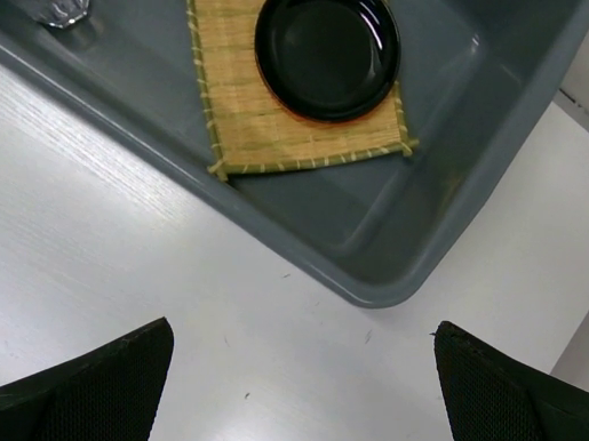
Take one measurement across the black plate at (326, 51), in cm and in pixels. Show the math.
Real size ≈ 14.7 cm
Edge pixels: (257, 61), (398, 61)
Apparent size = 398 - 257 = 141 px
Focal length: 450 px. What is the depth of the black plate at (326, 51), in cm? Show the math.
Depth = focal length · real size / apparent size = 450 · 14.7 / 141 = 46.9 cm
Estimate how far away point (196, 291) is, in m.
0.484
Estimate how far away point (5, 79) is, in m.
0.435
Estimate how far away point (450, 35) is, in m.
0.506
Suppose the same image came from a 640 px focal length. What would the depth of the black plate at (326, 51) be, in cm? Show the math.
Depth = focal length · real size / apparent size = 640 · 14.7 / 141 = 66.7 cm
